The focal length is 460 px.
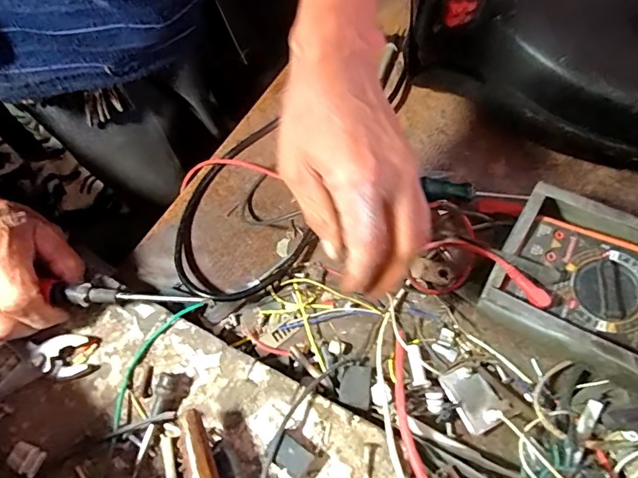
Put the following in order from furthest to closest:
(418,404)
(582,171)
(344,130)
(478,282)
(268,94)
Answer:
(268,94), (582,171), (478,282), (418,404), (344,130)

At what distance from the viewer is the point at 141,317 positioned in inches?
13.94

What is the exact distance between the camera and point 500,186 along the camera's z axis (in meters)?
0.41

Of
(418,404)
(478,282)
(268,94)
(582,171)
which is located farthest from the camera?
(268,94)

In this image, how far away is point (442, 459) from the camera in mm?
312

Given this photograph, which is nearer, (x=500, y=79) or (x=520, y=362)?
(x=520, y=362)

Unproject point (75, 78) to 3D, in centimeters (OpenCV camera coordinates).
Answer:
(-21.7, -14.3, 41.8)

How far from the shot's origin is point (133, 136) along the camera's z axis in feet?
1.69

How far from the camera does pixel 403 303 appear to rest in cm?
37.6

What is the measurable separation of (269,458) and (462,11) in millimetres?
357

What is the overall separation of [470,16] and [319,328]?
279 mm

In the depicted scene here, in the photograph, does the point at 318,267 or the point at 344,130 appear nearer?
the point at 344,130

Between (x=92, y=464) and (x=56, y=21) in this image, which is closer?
(x=92, y=464)

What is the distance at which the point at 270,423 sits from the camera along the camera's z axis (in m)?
0.32

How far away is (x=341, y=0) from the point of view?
0.27m

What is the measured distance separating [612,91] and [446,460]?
0.29 meters

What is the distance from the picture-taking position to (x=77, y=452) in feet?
1.02

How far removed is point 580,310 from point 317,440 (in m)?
0.20

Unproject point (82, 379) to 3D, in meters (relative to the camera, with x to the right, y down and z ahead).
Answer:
(-0.169, 0.101, 0.336)

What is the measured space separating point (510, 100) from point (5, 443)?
46.6 centimetres

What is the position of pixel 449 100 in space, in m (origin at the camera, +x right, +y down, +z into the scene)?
(0.135, -0.143, 0.463)

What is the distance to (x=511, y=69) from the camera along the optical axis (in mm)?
377

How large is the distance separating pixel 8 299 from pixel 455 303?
32.3 centimetres
